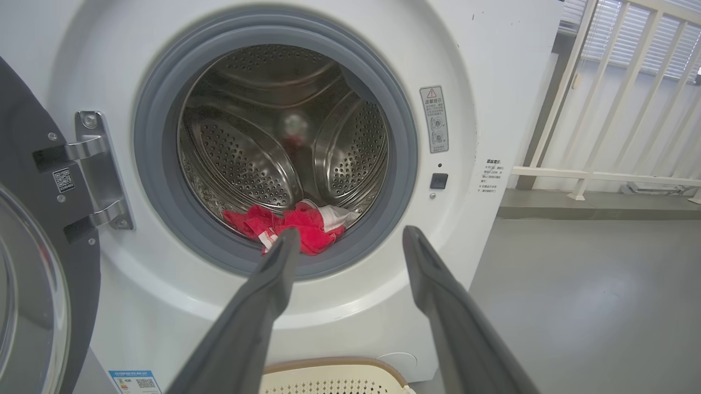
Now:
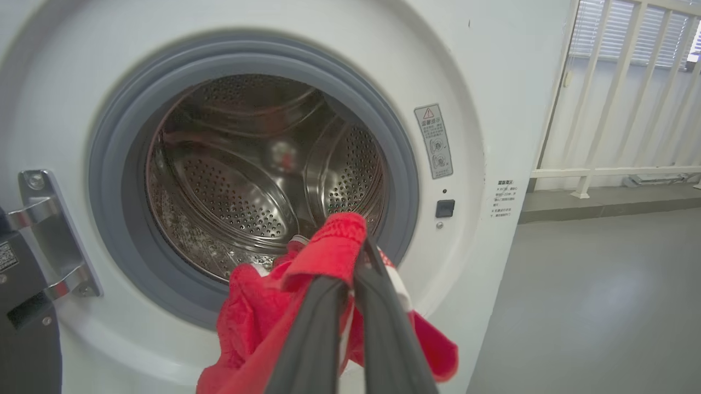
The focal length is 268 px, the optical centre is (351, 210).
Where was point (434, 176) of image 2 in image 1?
[431, 150]
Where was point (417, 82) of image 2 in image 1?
[424, 65]
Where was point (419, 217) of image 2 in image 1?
[416, 187]
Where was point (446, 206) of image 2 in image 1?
[440, 179]
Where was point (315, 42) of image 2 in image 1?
[340, 22]
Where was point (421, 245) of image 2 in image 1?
[415, 212]
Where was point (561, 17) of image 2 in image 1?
[555, 18]
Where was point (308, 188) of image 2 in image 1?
[315, 161]
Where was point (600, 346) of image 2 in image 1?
[573, 332]
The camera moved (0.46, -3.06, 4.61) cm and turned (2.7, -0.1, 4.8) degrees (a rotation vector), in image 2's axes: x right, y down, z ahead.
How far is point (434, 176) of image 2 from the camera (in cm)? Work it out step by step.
In image 1: (431, 150)
Lens distortion: small
Without the rotation = (431, 150) rotated by (-2.7, 0.1, -4.8) degrees = (426, 157)
Shift in y = 157 - 176 = -19 px
Pixels from centre = 157 - 210 = -53 px
Depth = (focal length * move down - pixels from centre * move ahead) / shift = (268 * (-3.06) - (-53) * 4.61) / (-19) = (-820.08 - (-244.33)) / (-19) = -575.75 / (-19) = 30.3 cm
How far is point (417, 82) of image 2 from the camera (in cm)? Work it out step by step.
In image 1: (424, 65)
Lens distortion: small
Without the rotation = (424, 65) rotated by (-2.7, 0.1, -4.8) degrees = (411, 75)
Shift in y = 75 - 82 = -7 px, too small to triangulate
Depth by eye: about 25.7 cm
